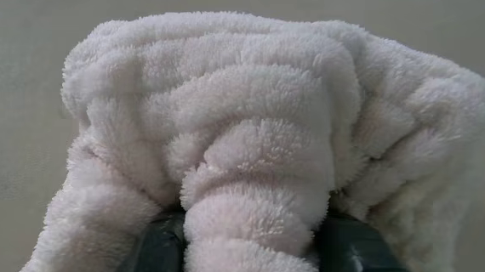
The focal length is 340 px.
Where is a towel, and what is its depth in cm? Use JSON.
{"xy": [258, 122], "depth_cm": 6.8}
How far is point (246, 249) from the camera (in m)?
0.062
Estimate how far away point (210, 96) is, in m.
0.071
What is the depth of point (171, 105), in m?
0.076
